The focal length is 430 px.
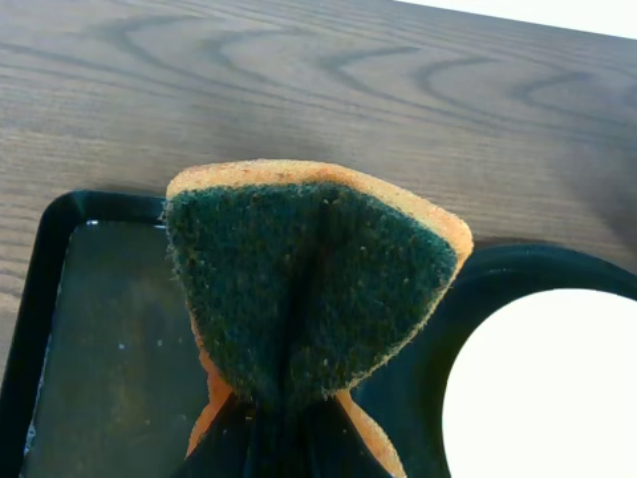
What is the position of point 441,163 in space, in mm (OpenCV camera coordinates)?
(109, -67, 397)

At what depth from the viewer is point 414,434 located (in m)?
0.303

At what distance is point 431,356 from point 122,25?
1.257 ft

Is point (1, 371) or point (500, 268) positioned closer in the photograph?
point (1, 371)

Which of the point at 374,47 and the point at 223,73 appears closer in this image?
the point at 223,73

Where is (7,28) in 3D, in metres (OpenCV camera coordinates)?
(-0.266, -0.180, 0.343)

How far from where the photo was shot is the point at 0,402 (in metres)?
0.218

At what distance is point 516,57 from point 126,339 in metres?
0.466

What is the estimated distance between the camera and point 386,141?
39.3cm

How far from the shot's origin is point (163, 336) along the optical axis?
0.285 m

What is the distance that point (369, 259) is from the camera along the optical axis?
0.232 ft

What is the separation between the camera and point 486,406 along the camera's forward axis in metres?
0.317

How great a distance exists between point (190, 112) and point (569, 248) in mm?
350

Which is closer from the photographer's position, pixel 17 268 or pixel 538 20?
pixel 17 268

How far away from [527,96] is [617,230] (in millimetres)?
155

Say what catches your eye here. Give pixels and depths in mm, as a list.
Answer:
- rectangular black tray [106,347]: 274 mm

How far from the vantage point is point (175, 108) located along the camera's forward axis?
0.354m

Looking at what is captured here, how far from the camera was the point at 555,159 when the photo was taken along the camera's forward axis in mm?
430
